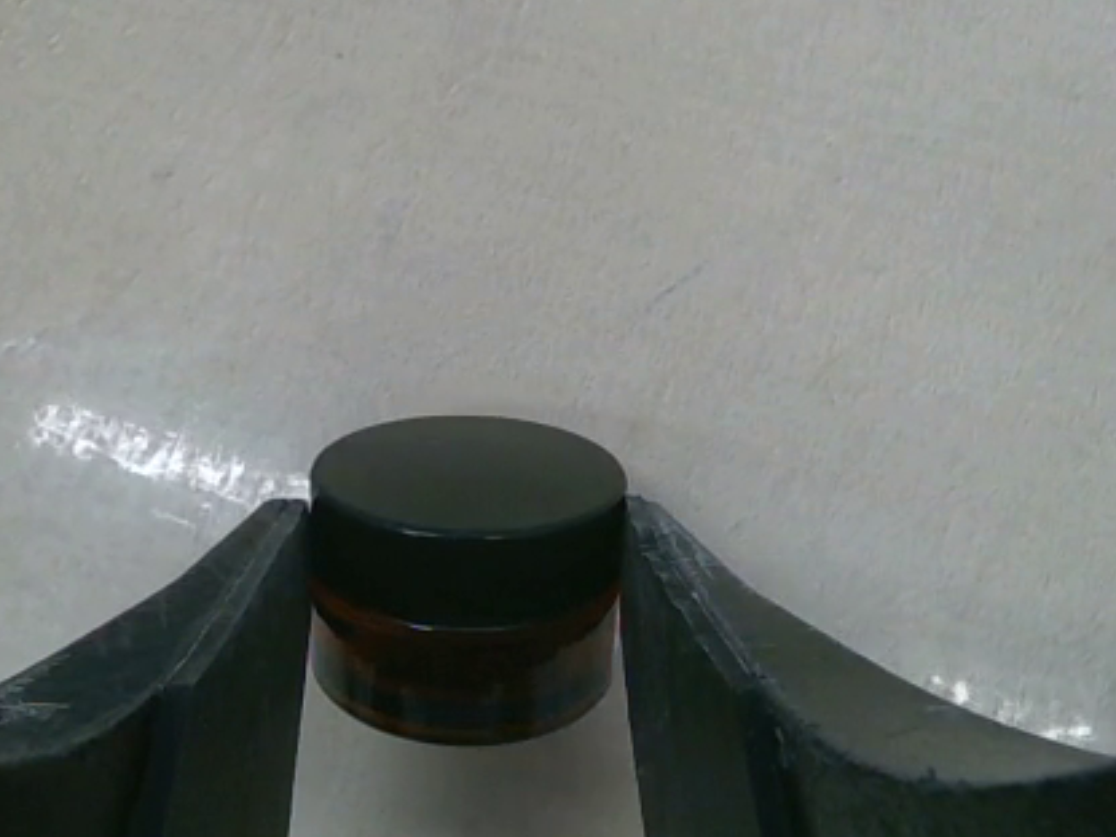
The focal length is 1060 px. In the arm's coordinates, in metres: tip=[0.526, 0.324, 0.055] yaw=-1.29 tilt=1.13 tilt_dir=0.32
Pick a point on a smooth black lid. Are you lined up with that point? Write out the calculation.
Smooth black lid: pixel (465, 486)
Where the gripper would land if lowered straight down: (467, 526)
Gap right in the picture: about 0.001 m
Gap up in the picture: about 0.004 m
Picture right, in the arm's axes = (cos(yaw), sin(yaw)) = (cos(-1.29), sin(-1.29)) = (0.277, -0.961)
Picture up, in the arm's axes = (-sin(yaw), cos(yaw)) = (0.961, 0.277)
Move = gap right * picture right + gap up * picture up = 0.001 * (0.277, -0.961) + 0.004 * (0.961, 0.277) = (0.004, 0.000) m
New position = tip + move = (0.526, 0.324) + (0.004, 0.000) = (0.530, 0.324) m
Length of the move = sqrt(0.004^2 + 0.000^2) = 0.004 m
Lined up (within 0.02 m)? 0.004 < 0.02, so yes
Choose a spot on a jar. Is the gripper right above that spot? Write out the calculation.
Jar: pixel (465, 666)
Where the gripper would land if lowered straight down: (467, 526)
Gap right in the picture: about 0.002 m
Gap up in the picture: about -0.019 m
Picture right, in the arm's axes = (cos(yaw), sin(yaw)) = (cos(-1.29), sin(-1.29)) = (0.277, -0.961)
Picture up, in the arm's axes = (-sin(yaw), cos(yaw)) = (0.961, 0.277)
Move = gap right * picture right + gap up * picture up = 0.002 * (0.277, -0.961) + (-0.019) * (0.961, 0.277) = (-0.018, -0.007) m
New position = tip + move = (0.526, 0.324) + (-0.018, -0.007) = (0.508, 0.317) m
Length of the move = sqrt((-0.018)^2 + (-0.007)^2) = 0.019 m
Lined up (within 0.02 m)? 0.019 < 0.02, so yes
